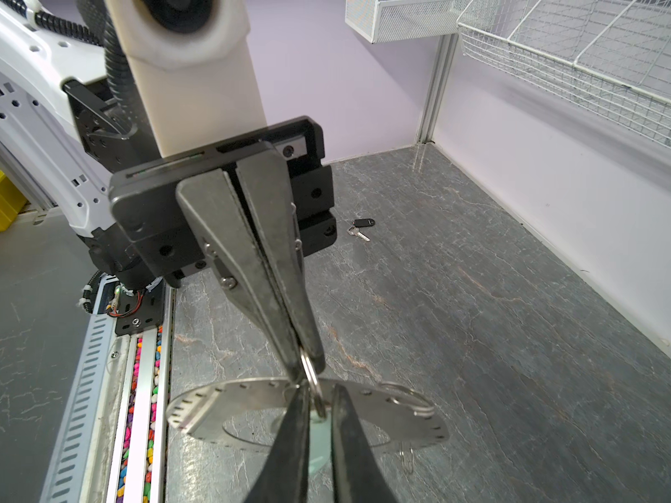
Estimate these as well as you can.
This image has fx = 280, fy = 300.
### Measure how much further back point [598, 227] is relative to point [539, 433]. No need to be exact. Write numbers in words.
fifteen centimetres

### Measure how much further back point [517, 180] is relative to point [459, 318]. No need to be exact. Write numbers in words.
seventeen centimetres

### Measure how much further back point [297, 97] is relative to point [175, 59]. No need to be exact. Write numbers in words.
sixty centimetres

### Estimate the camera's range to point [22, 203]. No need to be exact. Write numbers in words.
sixty-one centimetres

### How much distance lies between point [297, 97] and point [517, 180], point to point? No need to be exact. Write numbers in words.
fifty-four centimetres

